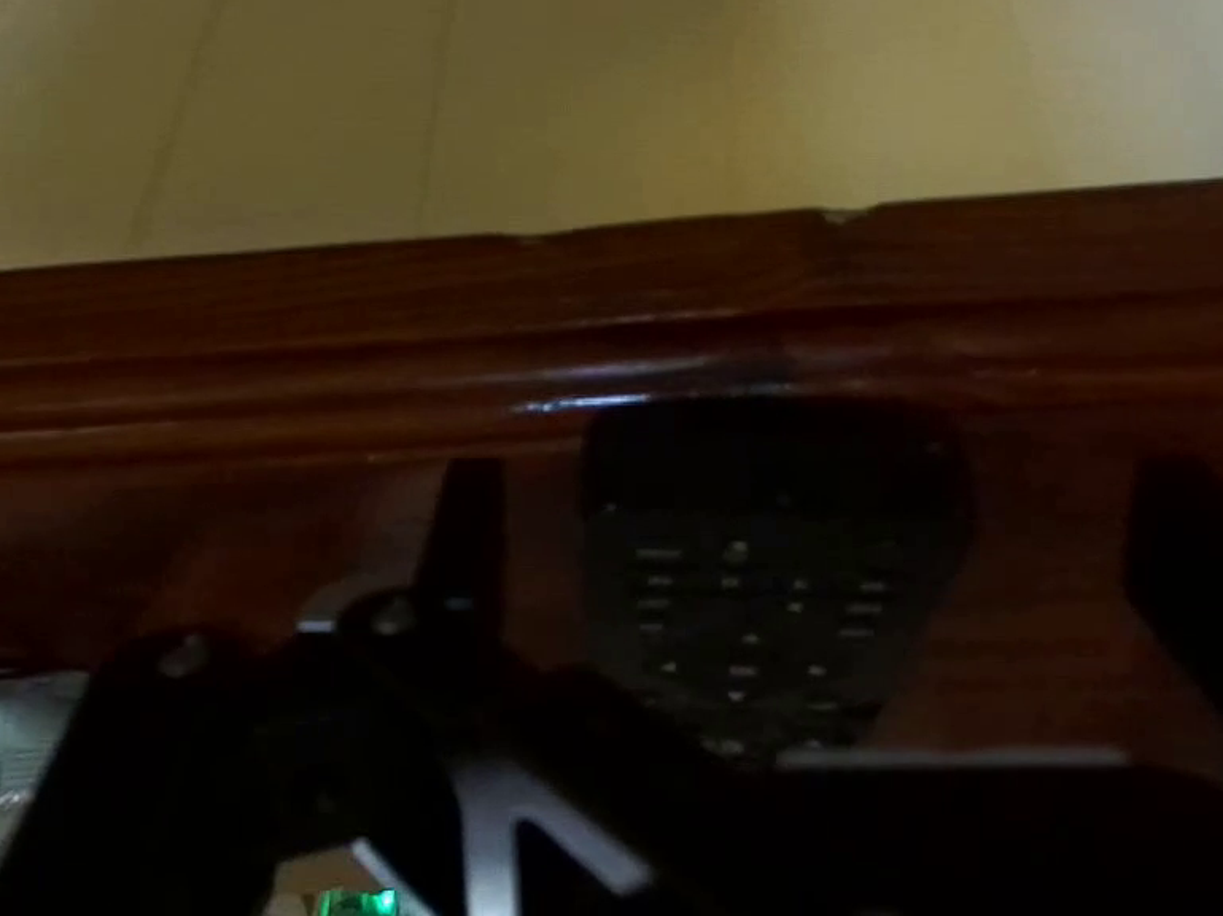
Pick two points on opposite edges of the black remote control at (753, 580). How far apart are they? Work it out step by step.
True span ~ 5.8 cm
Endpoints: (582, 587), (956, 573)
Apparent span = sqrt((956 - 582)**2 + (587 - 573)**2) = 374 px
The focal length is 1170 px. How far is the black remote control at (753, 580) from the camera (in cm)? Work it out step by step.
Depth = focal length * true span / apparent span = 1170 * 5.8 / 374 = 18.1 cm
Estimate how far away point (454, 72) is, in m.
0.361
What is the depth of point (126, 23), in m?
0.397
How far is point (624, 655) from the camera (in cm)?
20.7
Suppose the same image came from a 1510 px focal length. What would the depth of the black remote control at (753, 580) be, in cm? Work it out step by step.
Depth = focal length * true span / apparent span = 1510 * 5.8 / 374 = 23.4 cm
